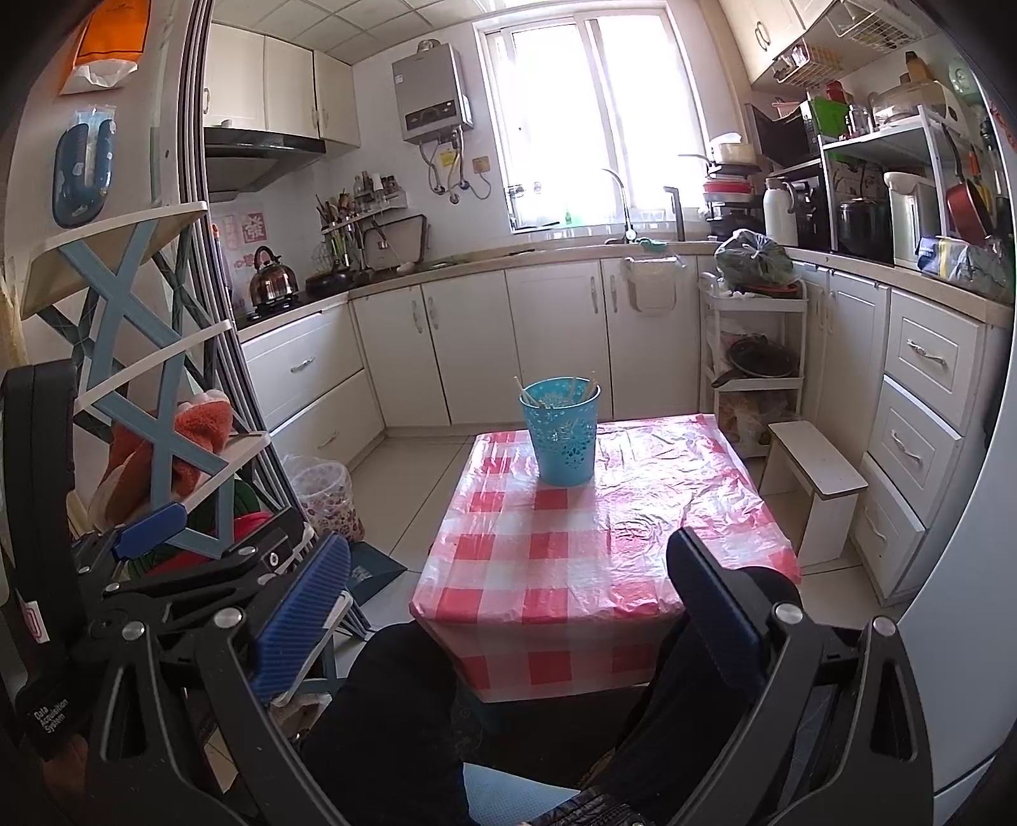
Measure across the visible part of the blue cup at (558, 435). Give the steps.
Real size: about 19.7 cm
Endpoints: (557, 377), (559, 487)
Size in the image = sqrt((559 - 557)^2 + (487 - 377)^2) = 110 px
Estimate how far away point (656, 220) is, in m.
1.68
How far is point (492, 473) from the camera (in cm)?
73.7
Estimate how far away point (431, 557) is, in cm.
54.7
